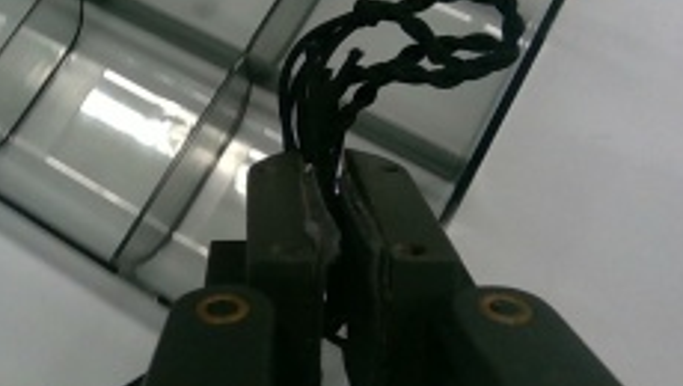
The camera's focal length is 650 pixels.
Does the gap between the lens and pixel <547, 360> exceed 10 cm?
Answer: No.
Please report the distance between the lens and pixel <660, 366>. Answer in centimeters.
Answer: Maybe 16.5 cm.
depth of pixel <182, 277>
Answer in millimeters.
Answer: Pixel <182, 277> sits about 169 mm away.
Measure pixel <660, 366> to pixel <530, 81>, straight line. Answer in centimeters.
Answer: 7.9 cm
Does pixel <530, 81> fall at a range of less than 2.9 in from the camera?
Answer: No.
